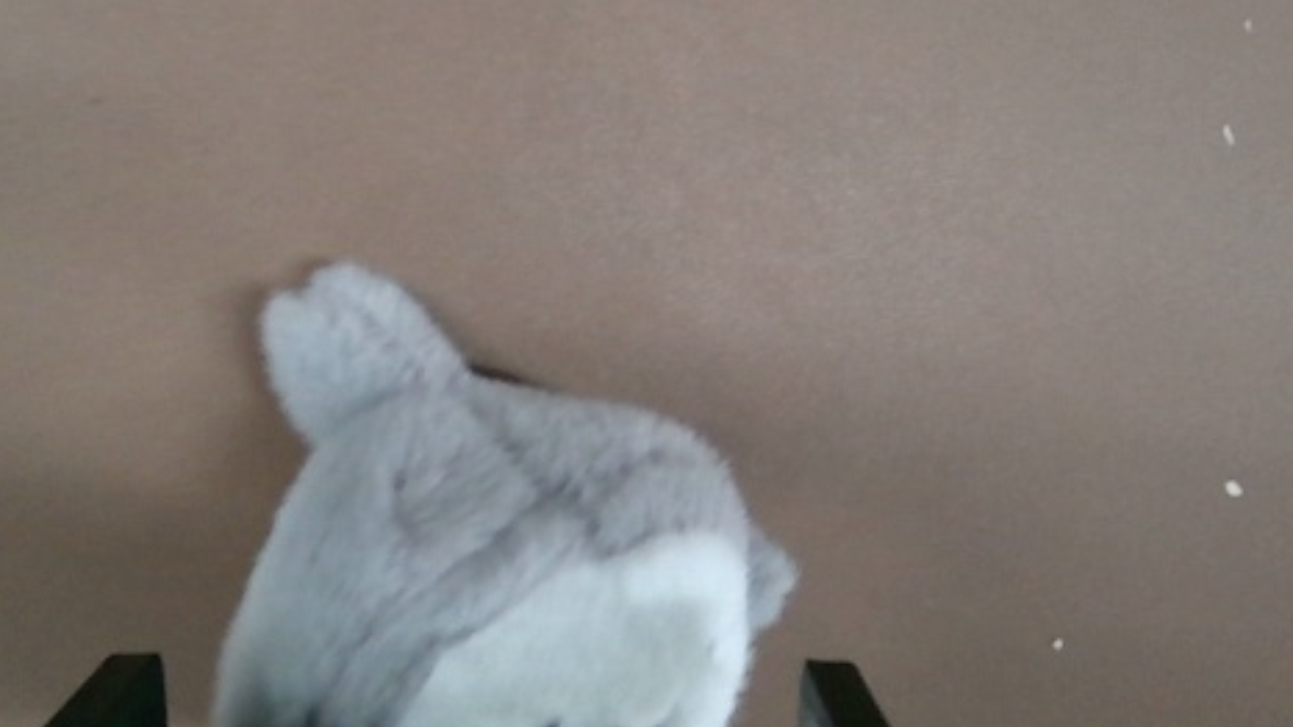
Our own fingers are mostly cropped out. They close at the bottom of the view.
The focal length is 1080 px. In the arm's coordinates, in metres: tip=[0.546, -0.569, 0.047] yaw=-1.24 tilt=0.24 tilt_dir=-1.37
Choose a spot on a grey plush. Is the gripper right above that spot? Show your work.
Grey plush: pixel (486, 636)
Spot straight below the gripper: (482, 720)
Error right in the picture ≈ 0.000 m
Error up in the picture ≈ 0.015 m
Picture right, in the arm's axes = (cos(yaw), sin(yaw)) = (cos(-1.24), sin(-1.24)) = (0.325, -0.946)
Picture up, in the arm's axes = (-sin(yaw), cos(yaw)) = (0.946, 0.325)
Move = error right * picture right + error up * picture up = 0.000 * (0.325, -0.946) + 0.015 * (0.946, 0.325) = (0.014, 0.005) m
Goal = tip + move = (0.546, -0.569) + (0.014, 0.005) = (0.560, -0.564) m
Length of the move = sqrt(0.014^2 + 0.005^2) = 0.015 m
Lined up (within 0.02 m)? 0.015 < 0.02, so yes
